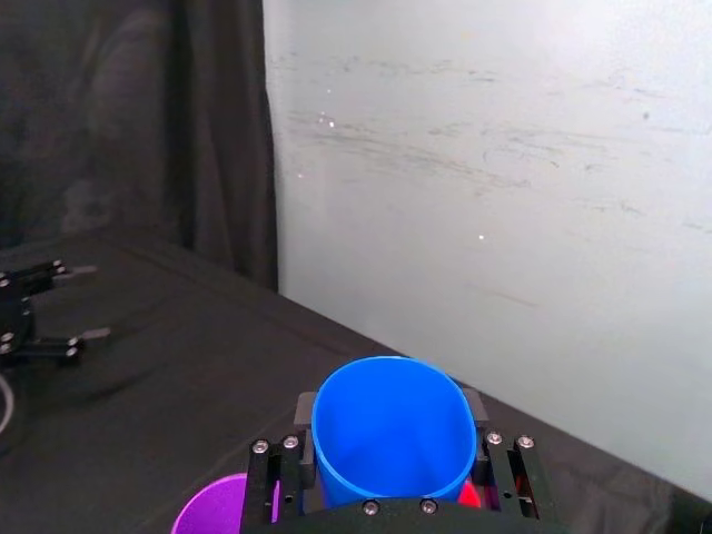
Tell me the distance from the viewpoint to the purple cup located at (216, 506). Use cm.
25.1 cm
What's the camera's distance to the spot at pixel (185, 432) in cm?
38.3 cm
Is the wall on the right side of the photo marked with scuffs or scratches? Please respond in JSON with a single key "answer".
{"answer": "yes"}
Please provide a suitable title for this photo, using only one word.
Robotics
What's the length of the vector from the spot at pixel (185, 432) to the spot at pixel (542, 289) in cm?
53.5 cm
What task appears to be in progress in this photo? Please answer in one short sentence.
A robotic gripper appears to be handling colourful plastic cups.
